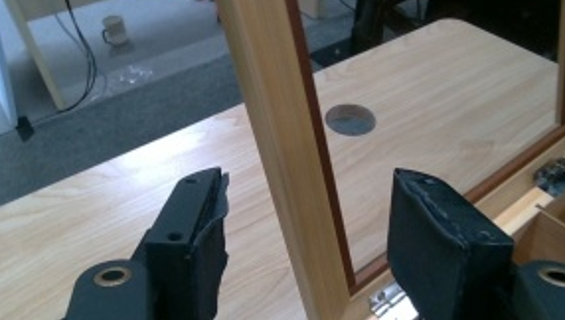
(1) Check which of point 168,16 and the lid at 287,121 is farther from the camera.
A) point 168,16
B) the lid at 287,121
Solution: A) point 168,16
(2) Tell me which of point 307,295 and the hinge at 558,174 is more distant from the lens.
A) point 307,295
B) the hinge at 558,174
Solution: B) the hinge at 558,174
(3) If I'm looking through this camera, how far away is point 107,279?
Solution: 3 inches
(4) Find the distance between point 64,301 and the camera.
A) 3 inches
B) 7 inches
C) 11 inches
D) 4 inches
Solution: C) 11 inches
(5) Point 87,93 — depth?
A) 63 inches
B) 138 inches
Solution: A) 63 inches
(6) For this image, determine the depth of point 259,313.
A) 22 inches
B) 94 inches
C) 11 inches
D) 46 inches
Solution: C) 11 inches
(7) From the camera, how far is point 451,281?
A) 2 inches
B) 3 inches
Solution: B) 3 inches
